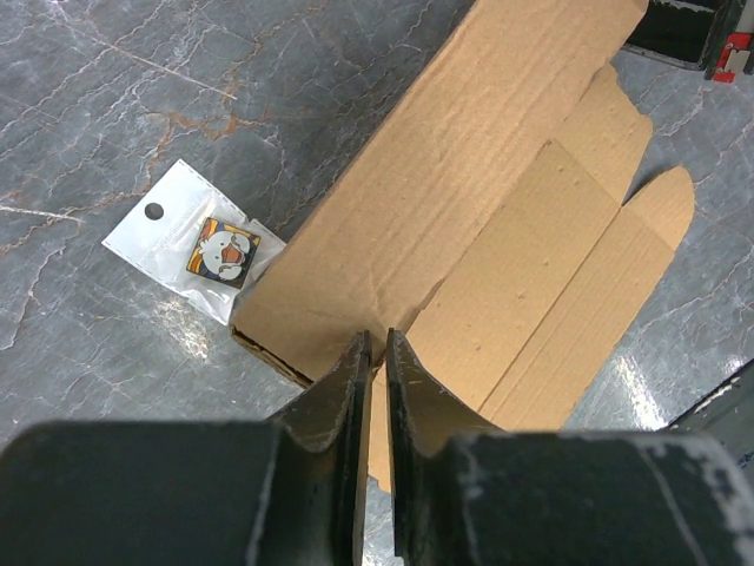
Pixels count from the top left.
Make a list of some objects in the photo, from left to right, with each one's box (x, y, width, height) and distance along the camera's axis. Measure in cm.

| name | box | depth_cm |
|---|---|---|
| pin in plastic packaging | [102, 160, 183, 164] | 21.5 |
| brown cardboard box | [232, 0, 462, 429] | 27.2 |

